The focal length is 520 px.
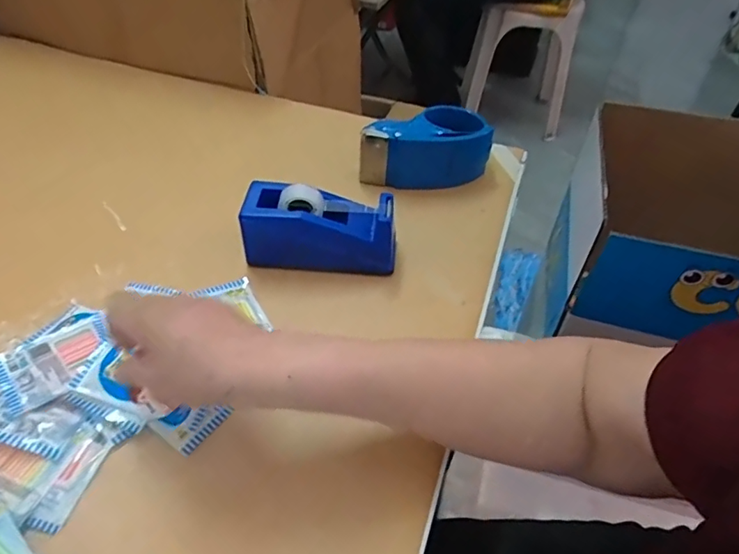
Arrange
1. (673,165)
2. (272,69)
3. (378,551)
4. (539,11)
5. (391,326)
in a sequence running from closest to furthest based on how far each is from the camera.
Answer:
1. (378,551)
2. (391,326)
3. (673,165)
4. (272,69)
5. (539,11)

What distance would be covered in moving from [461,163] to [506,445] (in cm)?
36.2

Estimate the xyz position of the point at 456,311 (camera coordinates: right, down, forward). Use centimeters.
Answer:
(8.4, 3.3, 50.5)

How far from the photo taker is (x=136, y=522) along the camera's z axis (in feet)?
1.22

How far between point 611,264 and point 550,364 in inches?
6.37

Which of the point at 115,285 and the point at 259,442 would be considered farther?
the point at 115,285

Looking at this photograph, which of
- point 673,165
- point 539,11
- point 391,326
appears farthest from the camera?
point 539,11

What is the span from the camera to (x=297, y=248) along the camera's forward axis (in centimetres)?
51.4

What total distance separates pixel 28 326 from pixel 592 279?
520mm

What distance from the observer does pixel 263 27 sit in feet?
2.38

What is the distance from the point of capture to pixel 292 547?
0.39 metres

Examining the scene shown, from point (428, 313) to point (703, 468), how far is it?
0.899ft

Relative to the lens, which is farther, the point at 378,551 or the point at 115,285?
the point at 115,285

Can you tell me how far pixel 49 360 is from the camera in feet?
1.38

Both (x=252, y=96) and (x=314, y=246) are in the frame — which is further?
(x=252, y=96)

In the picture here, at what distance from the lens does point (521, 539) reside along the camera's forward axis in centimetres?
56.6

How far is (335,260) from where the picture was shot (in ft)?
1.71

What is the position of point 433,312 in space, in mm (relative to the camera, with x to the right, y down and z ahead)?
(62, 34, 506)

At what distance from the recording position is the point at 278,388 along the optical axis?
31.4 centimetres

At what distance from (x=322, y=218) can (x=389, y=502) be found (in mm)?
259

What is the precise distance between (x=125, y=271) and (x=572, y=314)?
0.45 metres

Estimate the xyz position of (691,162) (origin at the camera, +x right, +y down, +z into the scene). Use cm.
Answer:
(38.2, -13.6, 61.8)

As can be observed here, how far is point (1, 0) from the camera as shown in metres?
0.84
